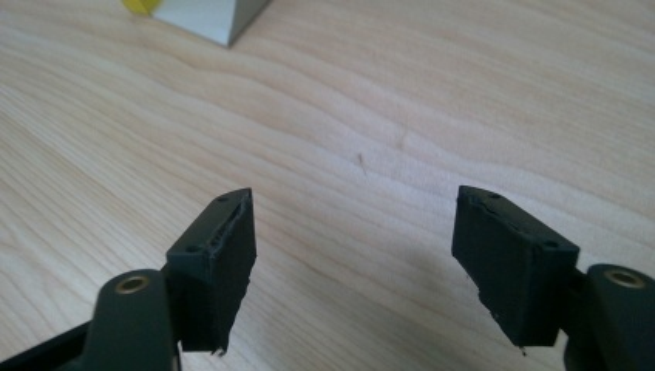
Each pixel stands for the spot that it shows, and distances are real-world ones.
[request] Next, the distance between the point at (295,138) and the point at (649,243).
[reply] 13.6 cm
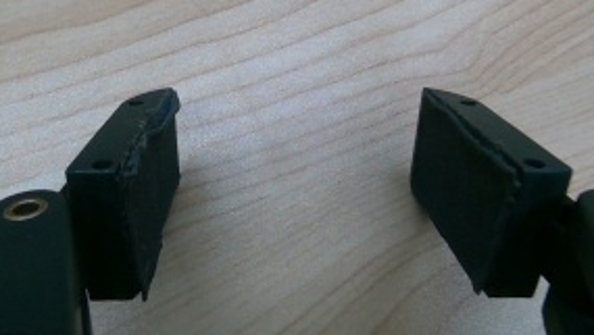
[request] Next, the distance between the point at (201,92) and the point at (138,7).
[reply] 3.5 cm
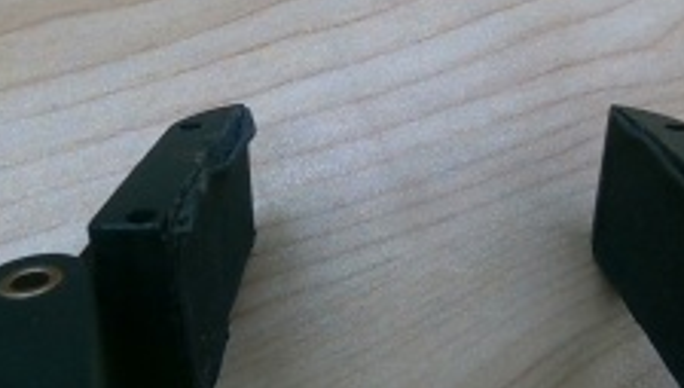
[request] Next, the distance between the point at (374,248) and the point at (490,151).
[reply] 2.7 cm
